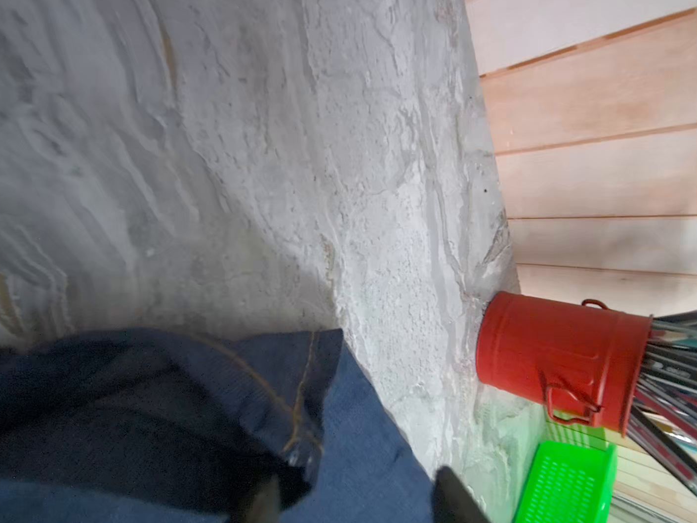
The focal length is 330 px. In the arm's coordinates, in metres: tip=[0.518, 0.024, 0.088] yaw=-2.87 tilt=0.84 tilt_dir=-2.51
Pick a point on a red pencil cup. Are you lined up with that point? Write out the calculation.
Red pencil cup: pixel (559, 353)
Where the gripper would land, going straight down: (231, 403)
Gap right in the picture: about 0.237 m
Gap up in the picture: about -0.024 m, after correcting for the viewing angle (in raw pixels, the point is above the landing spot)
Picture right, in the arm's axes = (cos(yaw), sin(yaw)) = (cos(-2.87), sin(-2.87)) = (-0.963, -0.268)
Picture up, in the arm's axes = (-sin(yaw), cos(yaw)) = (0.268, -0.963)
Move = gap right * picture right + gap up * picture up = 0.237 * (-0.963, -0.268) + (-0.024) * (0.268, -0.963) = (-0.235, -0.040) m
Target = tip + move = (0.518, 0.024) + (-0.235, -0.040) = (0.283, -0.016) m
Distance to move = sqrt((-0.235)^2 + (-0.040)^2) = 0.238 m
Lined up (within 0.02 m)? 0.238 >= 0.02, so no
